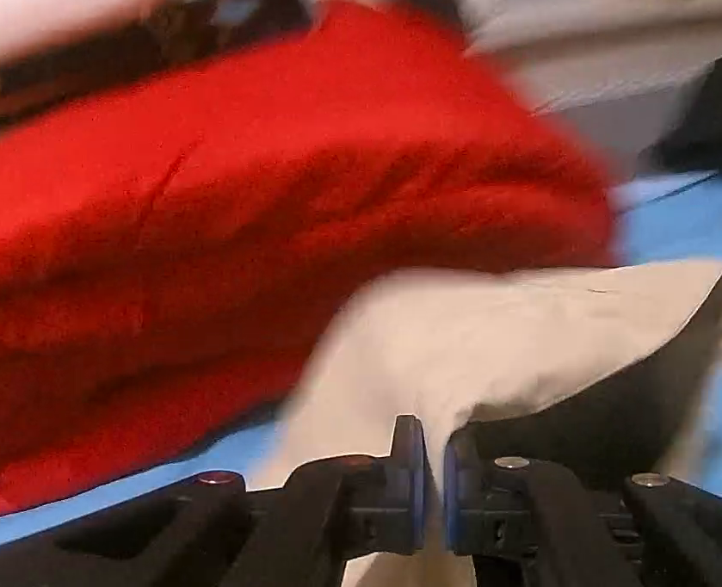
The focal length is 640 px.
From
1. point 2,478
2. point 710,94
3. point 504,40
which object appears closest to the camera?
point 2,478

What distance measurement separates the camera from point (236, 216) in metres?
0.332

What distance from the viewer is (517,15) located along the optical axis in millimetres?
859

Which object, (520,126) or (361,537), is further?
(520,126)

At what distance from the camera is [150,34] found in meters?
0.400

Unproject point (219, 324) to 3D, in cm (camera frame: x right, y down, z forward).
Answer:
(-8.6, 1.9, 38.1)

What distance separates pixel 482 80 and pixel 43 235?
29.0 centimetres

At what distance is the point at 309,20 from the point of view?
0.429m

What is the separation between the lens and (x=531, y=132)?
36.4cm

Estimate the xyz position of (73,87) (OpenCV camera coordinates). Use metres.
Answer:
(-0.207, -0.142, 0.405)

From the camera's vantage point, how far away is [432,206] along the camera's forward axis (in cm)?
34.9

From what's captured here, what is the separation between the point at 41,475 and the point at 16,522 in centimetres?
5.2

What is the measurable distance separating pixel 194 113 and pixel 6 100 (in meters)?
0.174

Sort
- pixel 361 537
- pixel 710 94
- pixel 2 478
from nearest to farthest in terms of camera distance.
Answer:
pixel 361 537, pixel 2 478, pixel 710 94

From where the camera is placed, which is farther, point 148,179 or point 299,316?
point 299,316

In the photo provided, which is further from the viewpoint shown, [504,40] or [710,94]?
[504,40]

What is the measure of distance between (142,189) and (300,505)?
269 millimetres

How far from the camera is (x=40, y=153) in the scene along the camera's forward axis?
0.365 metres

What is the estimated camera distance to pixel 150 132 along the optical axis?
0.347m

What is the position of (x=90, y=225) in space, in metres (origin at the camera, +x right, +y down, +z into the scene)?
(-0.146, -0.035, 0.320)

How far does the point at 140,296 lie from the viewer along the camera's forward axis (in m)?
0.353

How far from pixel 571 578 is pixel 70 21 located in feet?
1.437

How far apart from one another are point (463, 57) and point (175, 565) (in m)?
0.430
